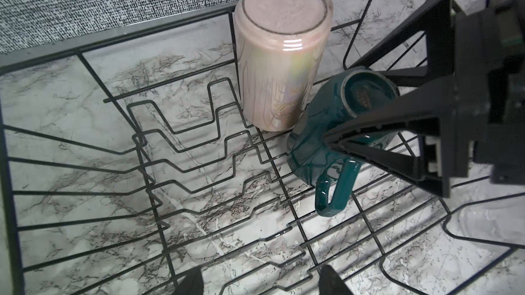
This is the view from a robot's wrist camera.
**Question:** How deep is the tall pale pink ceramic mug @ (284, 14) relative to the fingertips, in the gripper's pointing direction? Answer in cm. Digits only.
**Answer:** 13

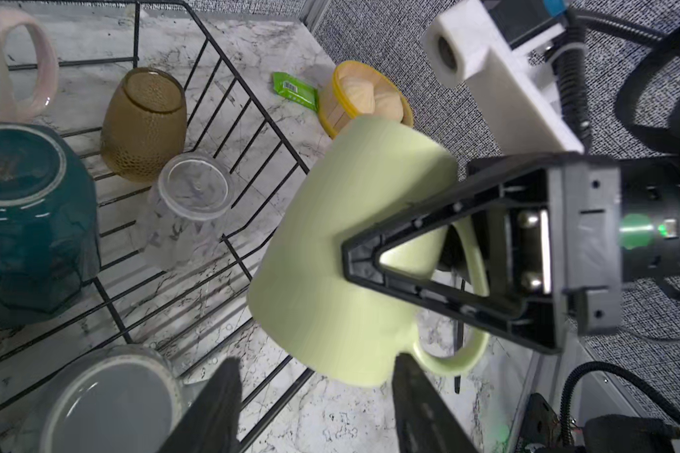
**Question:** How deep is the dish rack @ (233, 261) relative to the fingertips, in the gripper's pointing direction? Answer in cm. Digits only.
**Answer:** 20

